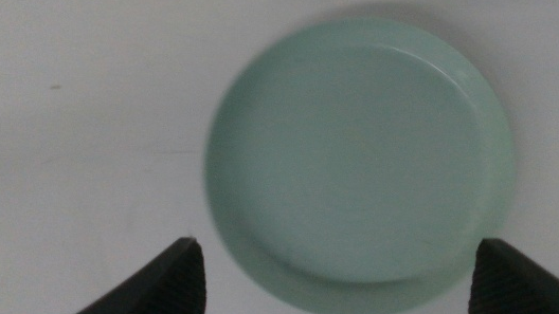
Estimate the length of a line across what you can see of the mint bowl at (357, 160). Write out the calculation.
True size ≈ 18.9 cm
Edge pixels: (272, 294), (442, 42)
Size in the image = √((442 - 272)² + (294 - 42)²) = 304 px
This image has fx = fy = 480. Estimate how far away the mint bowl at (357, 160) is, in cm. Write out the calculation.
Depth = focal length · true size / size in the image = 480 · 18.9 / 304 = 29.8 cm
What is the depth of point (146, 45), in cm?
32.5
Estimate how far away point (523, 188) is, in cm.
29.1
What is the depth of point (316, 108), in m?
0.307
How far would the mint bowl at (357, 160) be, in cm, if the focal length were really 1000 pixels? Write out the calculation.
Depth = focal length · true size / size in the image = 1000 · 18.9 / 304 = 62.2 cm
